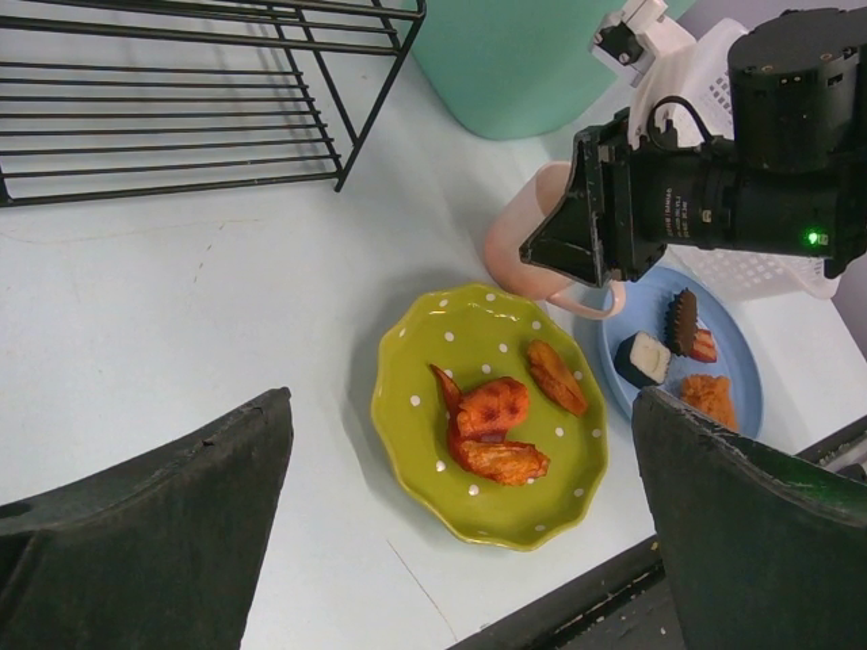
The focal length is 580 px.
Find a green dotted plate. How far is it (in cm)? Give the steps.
Pixel: (401, 393)
Endpoints: (392, 327), (590, 507)
Size in pixels = √((590 − 392)² + (507 − 327)²) = 268 px
Actual size ≈ 19.3 cm
Depth = focal length × actual size ÷ size in pixels = 580 × 19.3 ÷ 268 = 41.8 cm
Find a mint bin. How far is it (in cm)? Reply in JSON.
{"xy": [499, 69], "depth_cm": 49.6}
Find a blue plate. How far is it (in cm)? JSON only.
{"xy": [741, 355], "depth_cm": 58.9}
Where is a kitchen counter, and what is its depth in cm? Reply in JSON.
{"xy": [94, 312], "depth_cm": 33.9}
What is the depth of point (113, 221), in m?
0.36
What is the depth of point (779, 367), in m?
0.65
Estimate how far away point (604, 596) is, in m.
0.42
